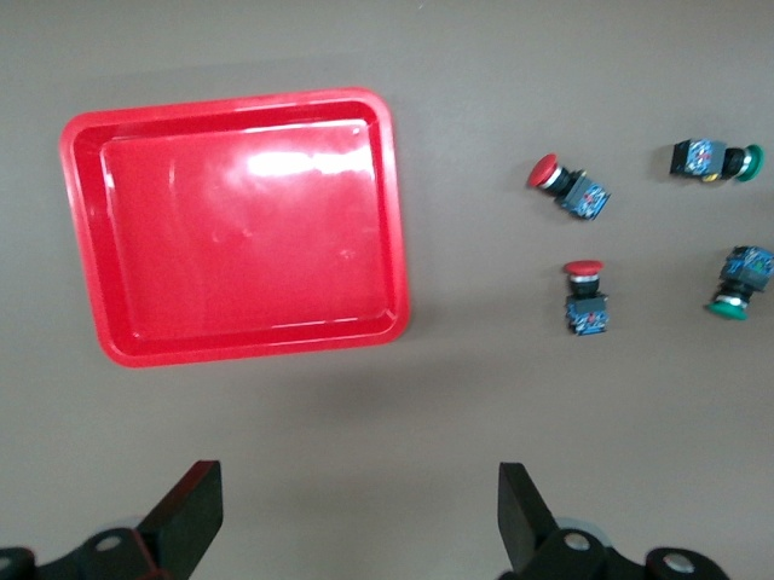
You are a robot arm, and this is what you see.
**Question:** How far off is the red tray at pixel 236,224 from whoever took this picture (millimeters)? Leave out the unit.
**Answer:** 505

**Question:** I'm about to grab the red tray at pixel 236,224. How wide is it (millimeters)? Leave out the unit.
**Answer:** 332

